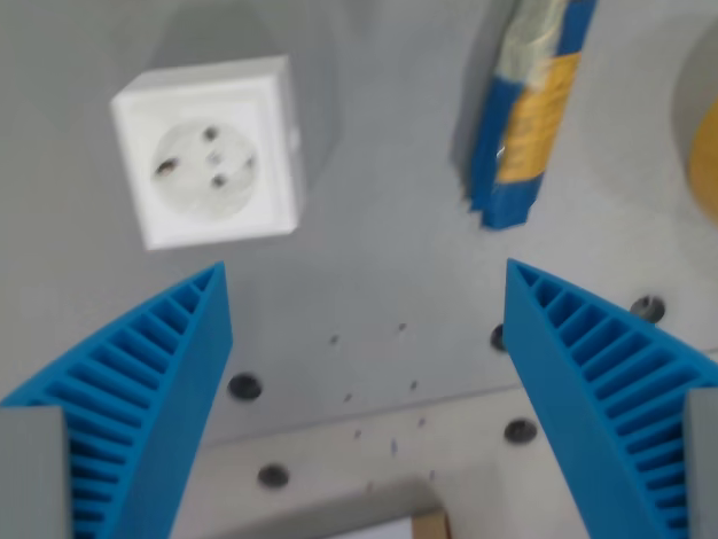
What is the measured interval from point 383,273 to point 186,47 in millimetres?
137

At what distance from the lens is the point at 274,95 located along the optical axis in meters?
0.264

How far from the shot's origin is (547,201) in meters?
0.330

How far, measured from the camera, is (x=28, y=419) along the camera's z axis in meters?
0.090

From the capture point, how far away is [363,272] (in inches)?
13.58

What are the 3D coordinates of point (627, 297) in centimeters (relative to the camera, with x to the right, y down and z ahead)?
(13.6, 1.4, 35.2)

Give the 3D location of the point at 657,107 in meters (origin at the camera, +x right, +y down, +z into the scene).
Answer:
(0.134, -0.073, 0.312)

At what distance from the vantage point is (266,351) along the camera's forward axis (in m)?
0.364

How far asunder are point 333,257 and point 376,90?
0.083 metres

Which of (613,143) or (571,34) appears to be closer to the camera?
(571,34)

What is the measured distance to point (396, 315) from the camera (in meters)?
0.355

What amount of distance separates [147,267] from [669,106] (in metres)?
0.255

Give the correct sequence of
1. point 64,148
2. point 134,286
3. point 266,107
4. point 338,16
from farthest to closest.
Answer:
1. point 134,286
2. point 64,148
3. point 338,16
4. point 266,107

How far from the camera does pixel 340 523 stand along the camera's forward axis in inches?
16.24

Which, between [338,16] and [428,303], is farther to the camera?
[428,303]

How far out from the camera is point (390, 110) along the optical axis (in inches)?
12.28

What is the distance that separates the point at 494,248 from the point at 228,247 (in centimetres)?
13.0

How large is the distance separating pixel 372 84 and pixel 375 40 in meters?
0.018

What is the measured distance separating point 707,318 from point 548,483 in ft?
0.422

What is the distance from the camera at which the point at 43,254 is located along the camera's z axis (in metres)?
0.339

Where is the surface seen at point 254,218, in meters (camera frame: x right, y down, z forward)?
(-0.042, -0.021, 0.280)

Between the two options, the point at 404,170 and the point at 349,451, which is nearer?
the point at 404,170

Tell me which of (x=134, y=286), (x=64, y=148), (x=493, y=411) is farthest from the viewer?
(x=493, y=411)
